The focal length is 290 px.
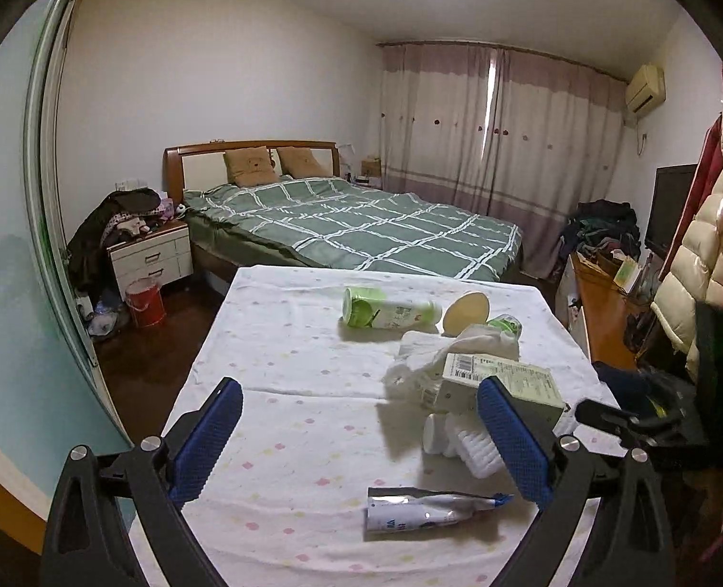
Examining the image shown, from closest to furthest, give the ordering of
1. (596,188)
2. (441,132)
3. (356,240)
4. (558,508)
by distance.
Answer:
(558,508) < (356,240) < (596,188) < (441,132)

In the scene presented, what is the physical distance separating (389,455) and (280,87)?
2979mm

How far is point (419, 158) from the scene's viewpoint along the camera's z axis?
3.164 metres

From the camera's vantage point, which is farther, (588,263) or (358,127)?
(358,127)

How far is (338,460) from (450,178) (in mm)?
3321

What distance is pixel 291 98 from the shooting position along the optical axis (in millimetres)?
2347

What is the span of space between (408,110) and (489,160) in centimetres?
115.2

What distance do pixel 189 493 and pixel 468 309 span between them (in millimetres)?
417

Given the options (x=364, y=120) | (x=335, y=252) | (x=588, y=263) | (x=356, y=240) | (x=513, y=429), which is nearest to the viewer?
(x=513, y=429)

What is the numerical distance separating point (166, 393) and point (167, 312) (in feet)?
2.363

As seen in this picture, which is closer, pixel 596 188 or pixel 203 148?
pixel 203 148

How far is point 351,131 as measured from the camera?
3.165 m

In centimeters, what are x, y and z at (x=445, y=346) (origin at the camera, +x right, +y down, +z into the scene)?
(8.7, 5.5, 29.2)

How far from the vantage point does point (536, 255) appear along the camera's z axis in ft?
8.879

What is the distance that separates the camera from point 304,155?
2.578 meters

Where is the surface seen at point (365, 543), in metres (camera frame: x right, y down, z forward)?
(0.004, 0.198, 0.170)

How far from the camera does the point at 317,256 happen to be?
1183 millimetres

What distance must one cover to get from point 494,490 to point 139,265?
1.980 metres

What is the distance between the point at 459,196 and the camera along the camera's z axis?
10.027 feet

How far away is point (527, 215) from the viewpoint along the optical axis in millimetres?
2658

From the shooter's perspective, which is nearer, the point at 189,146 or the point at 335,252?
the point at 335,252

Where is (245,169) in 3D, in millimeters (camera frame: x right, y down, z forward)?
(-928, -1006, 2093)

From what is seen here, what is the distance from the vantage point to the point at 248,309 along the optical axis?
1.467 ft
